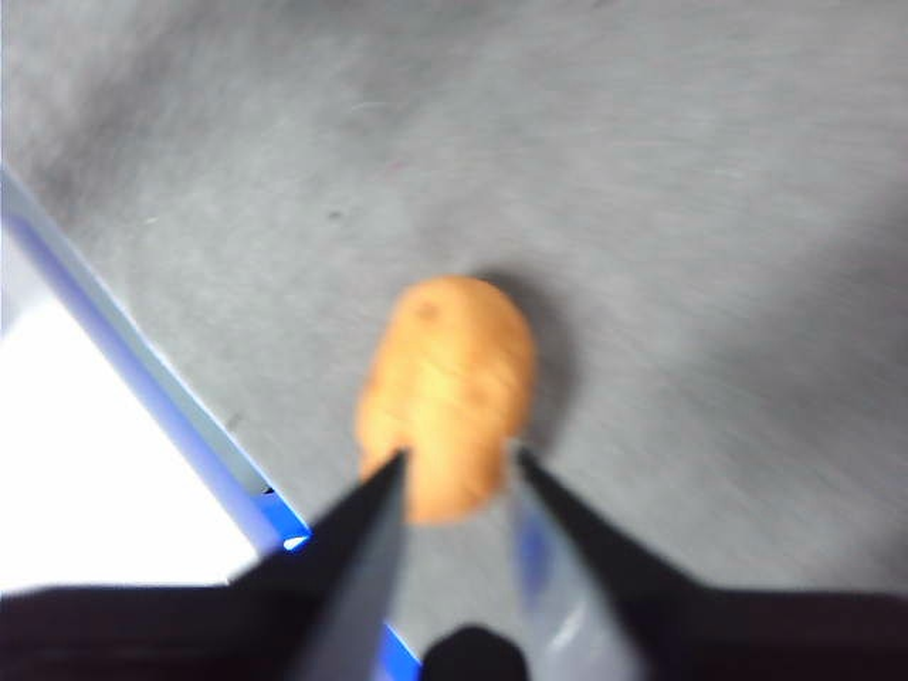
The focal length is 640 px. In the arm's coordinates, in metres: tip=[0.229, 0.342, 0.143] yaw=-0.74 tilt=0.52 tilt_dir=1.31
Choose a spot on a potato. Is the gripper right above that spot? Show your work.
Potato: pixel (447, 390)
Spot straight below the gripper: (544, 431)
Offset right in the picture ≈ -0.026 m
Offset up in the picture ≈ 0.015 m
Picture right, in the arm's axes = (cos(yaw), sin(yaw)) = (cos(-0.74), sin(-0.74)) = (0.738, -0.674)
Picture up, in the arm's axes = (-sin(yaw), cos(yaw)) = (0.674, 0.738)
Move = offset right × picture right + offset up × picture up = -0.026 × (0.738, -0.674) + 0.015 × (0.674, 0.738) = (-0.009, 0.029) m
Goal = tip + move = (0.229, 0.342) + (-0.009, 0.029) = (0.220, 0.371) m
Distance to move = √((-0.009)² + 0.029²) = 0.030 m
Lined up (within 0.02 m)? 0.030 ≥ 0.02, so no
